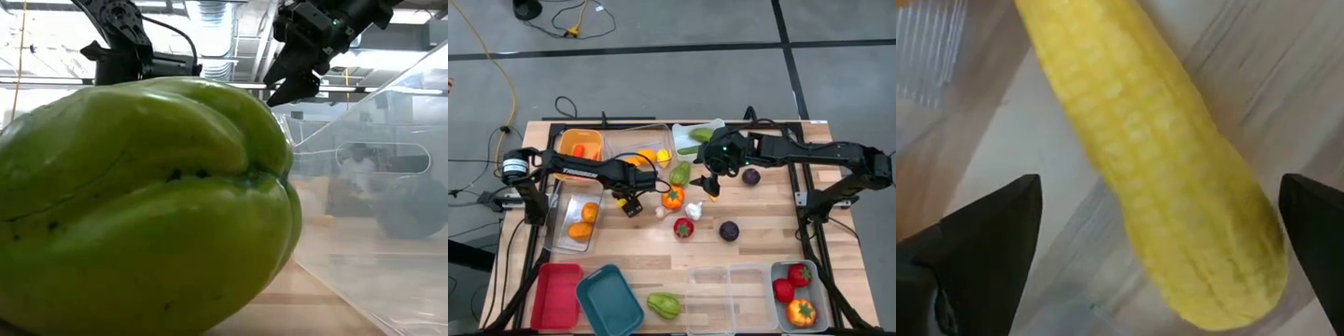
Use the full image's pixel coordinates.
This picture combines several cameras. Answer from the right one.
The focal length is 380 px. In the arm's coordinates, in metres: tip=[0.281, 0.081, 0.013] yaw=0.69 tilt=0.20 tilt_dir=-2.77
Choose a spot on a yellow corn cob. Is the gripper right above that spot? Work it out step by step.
Yellow corn cob: pixel (1146, 148)
Where the gripper would land: (1161, 194)
Gap right in the picture ≈ -0.004 m
Gap up in the picture ≈ 0.017 m
Picture right, in the arm's axes = (cos(yaw), sin(yaw)) = (cos(0.69), sin(0.69)) = (0.771, 0.637)
Picture up, in the arm's axes = (-sin(yaw), cos(yaw)) = (-0.637, 0.771)
Move = gap right * picture right + gap up * picture up = -0.004 * (0.771, 0.637) + 0.017 * (-0.637, 0.771) = (-0.014, 0.011) m
Goal = tip + move = (0.281, 0.081) + (-0.014, 0.011) = (0.267, 0.092) m
Distance to move = sqrt((-0.014)^2 + 0.011^2) = 0.018 m
Lined up (within 0.02 m)? 0.018 < 0.02, so yes
